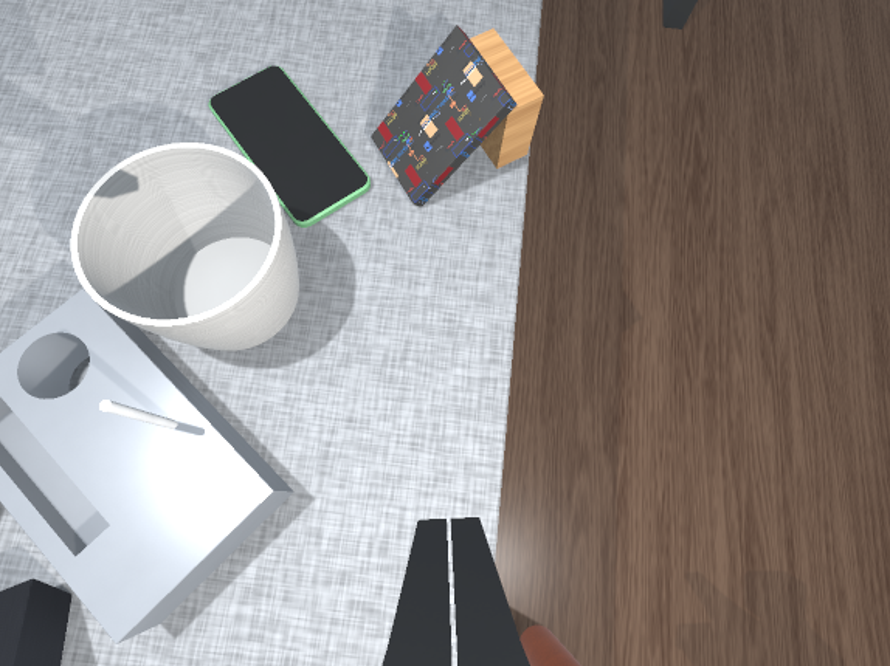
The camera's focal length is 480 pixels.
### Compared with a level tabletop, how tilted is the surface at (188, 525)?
Approximately 0 degrees.

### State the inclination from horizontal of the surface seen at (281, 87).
Approximately 0 degrees.

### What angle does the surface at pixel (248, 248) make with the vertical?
Approximately 90 degrees.

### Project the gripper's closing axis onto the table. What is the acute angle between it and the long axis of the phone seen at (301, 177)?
Approximately 56 degrees.

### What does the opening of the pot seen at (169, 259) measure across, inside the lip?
Approximately 4.7 inches.

